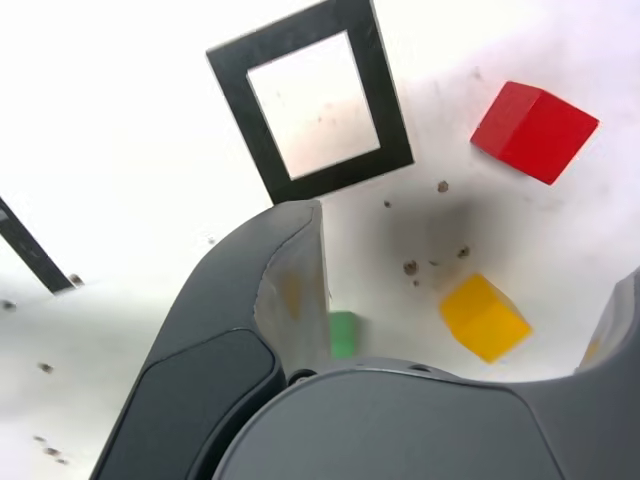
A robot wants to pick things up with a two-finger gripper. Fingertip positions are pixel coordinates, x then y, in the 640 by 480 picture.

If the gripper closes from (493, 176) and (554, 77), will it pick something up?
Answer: Yes

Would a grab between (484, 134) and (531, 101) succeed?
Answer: No

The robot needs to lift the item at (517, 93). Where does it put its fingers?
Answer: [[450, 156], [594, 102]]

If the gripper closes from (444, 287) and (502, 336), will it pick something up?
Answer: Yes

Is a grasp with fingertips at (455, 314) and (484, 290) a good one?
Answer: No

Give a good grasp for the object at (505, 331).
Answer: [[439, 326], [502, 277]]

